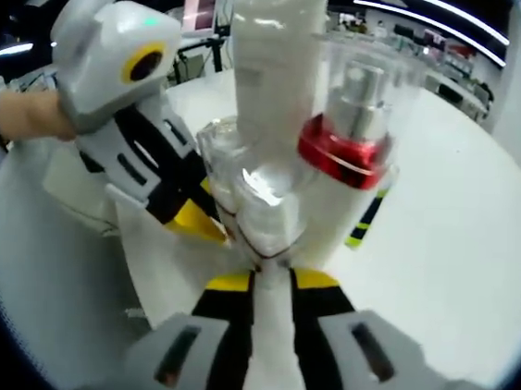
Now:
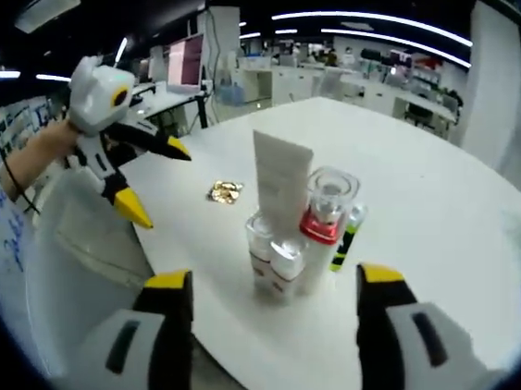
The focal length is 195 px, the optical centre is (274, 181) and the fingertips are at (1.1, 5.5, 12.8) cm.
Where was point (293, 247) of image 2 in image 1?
[279, 178]
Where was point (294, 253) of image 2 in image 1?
[280, 192]
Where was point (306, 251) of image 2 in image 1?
[307, 193]
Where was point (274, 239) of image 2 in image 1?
[247, 164]
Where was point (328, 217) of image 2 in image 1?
[360, 125]
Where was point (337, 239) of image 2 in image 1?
[373, 181]
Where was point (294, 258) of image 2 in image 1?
[281, 202]
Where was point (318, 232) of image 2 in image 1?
[337, 155]
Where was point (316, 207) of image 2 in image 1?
[335, 100]
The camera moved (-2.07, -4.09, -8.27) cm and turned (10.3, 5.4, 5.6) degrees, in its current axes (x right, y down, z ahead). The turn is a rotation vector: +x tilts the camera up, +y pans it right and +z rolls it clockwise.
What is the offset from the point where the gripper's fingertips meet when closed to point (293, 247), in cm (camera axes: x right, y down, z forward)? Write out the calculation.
Same point in image 1: (279, 178)
Lens distortion: small
With the camera's turn undone = (279, 178) rotated by (-10.3, -5.4, -5.6) degrees = (262, 214)
Parallax in y = 214 − 247 = -33 px
Pixels from centre = 214 − 181 = 33 px
Depth = (focal length × move down − pixels from centre × move ahead) ÷ parallax = (195 × (-4.09) − 33 × (-8.27)) ÷ (-33) = (-797.55 − (-272.91)) ÷ (-33) = -524.64 ÷ (-33) = 15.9 cm
Right of the camera ≈ 1.7 cm
Down from the camera ≈ 5.6 cm
From the fingertips = (right, down, depth) − fingertips = (1.7, 5.6, 15.9) − (1.1, 5.5, 12.8) = (0.6, 0.1, 3.1) cm
Between the fingers? no
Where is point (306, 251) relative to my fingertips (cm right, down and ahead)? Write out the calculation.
Same point in image 1: (307, 193)
Lens distortion: too large to triangulate
Estimated depth ≈ 16.2 cm
Right of the camera ≈ 2.8 cm
Down from the camera ≈ 6.2 cm
From the fingertips = (right, down, depth) − fingertips = (2.8, 6.2, 16.2) − (1.1, 5.5, 12.8) = (1.7, 0.7, 3.4) cm
Between the fingers? no
